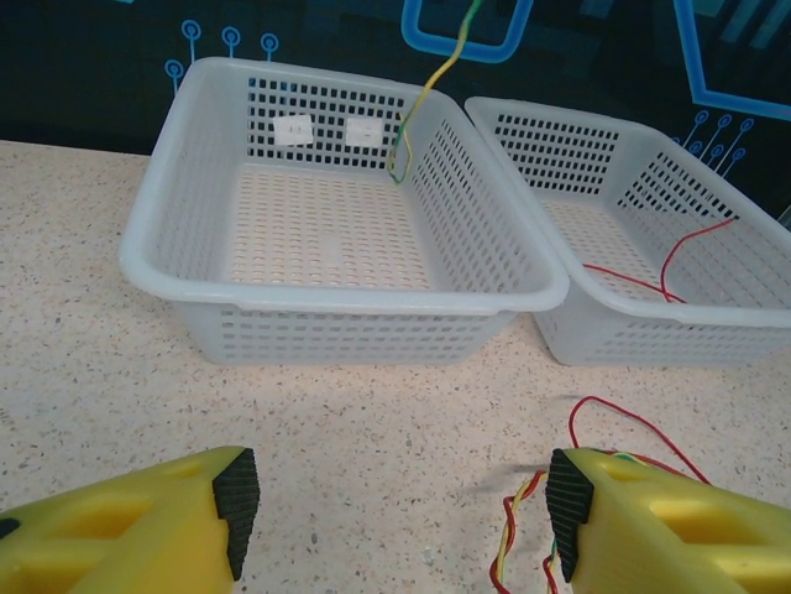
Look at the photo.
lateral correction for the white basket located at (289, 253) = Left
fingertips to the white basket located at (289, 253) along approach axis = 32.8 centimeters
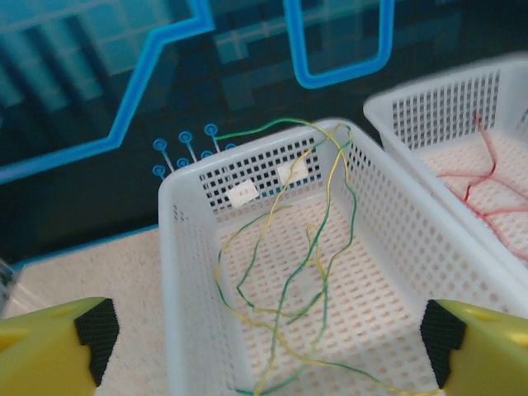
lateral correction for the white basket located at (411, 255) = Right
fingertips to the white basket located at (411, 255) along approach axis = 20.2 centimeters
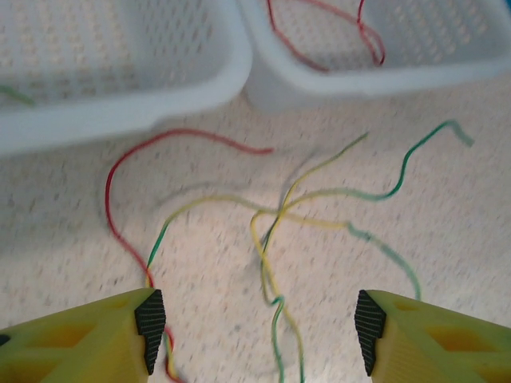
lateral correction for the white basket located at (441, 43) = Right
fingertips to the white basket located at (441, 43) along approach axis = 28.4 centimeters
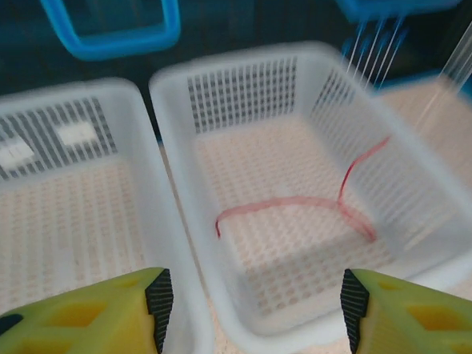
fingertips to the white basket located at (263, 124) along approach axis = 40.1 centimeters
